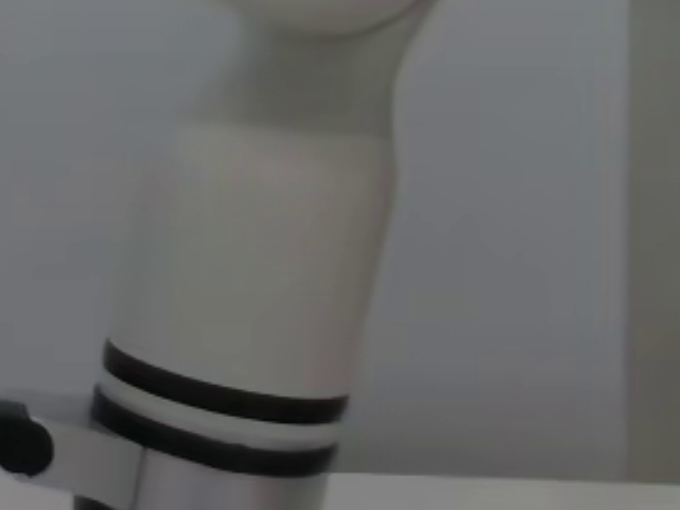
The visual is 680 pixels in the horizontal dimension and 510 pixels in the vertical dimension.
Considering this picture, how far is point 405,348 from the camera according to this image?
80.9 centimetres

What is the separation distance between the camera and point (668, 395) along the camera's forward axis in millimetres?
1366

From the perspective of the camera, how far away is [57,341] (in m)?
0.815

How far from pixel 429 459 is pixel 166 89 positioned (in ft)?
0.813

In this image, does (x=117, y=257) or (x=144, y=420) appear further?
(x=117, y=257)

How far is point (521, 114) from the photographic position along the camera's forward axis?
765 millimetres

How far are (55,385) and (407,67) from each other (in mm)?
261

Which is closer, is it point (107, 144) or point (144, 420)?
point (144, 420)

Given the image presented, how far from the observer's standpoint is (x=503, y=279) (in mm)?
795

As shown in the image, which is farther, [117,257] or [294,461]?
[117,257]

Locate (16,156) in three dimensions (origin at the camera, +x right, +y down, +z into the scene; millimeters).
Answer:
(-170, -53, 780)

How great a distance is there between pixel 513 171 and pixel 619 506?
17.3cm

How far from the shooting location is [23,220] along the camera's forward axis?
31.19 inches

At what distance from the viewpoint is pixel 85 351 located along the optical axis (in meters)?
0.817

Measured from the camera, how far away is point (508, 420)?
821 millimetres

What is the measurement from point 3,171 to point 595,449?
348mm

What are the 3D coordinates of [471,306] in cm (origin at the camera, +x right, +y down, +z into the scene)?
(6.8, 2.7, 80.0)

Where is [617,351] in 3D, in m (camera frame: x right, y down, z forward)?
(0.142, 0.050, 0.808)

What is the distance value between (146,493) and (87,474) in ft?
0.044

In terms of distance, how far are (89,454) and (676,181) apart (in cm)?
102.6

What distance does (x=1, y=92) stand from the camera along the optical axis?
769mm
